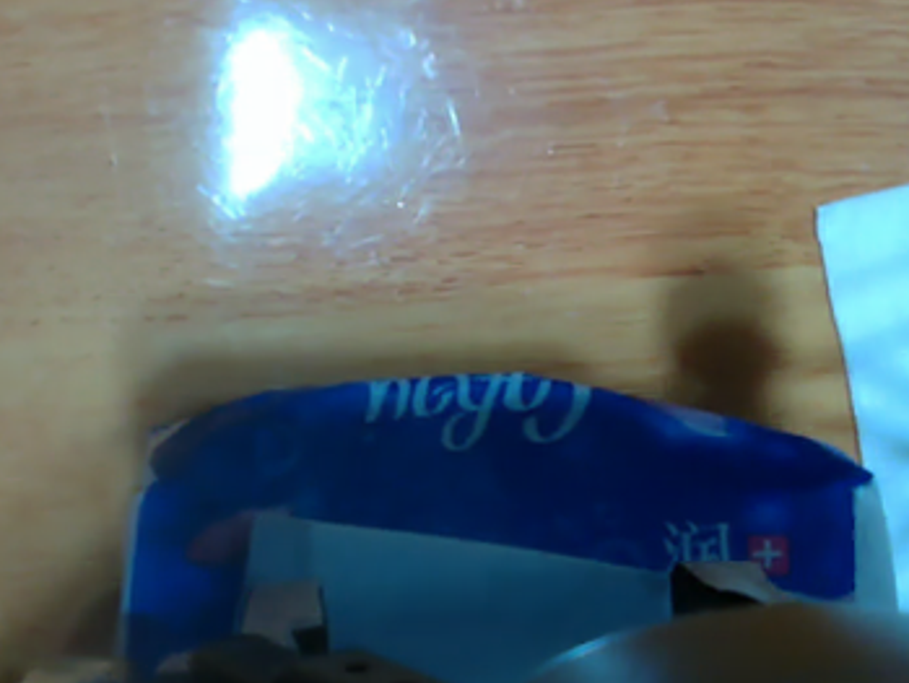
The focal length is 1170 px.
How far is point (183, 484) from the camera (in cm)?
20.4
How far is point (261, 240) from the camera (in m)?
0.251
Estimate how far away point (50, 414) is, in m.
0.252
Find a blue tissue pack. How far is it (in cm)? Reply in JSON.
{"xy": [512, 460], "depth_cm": 21.7}
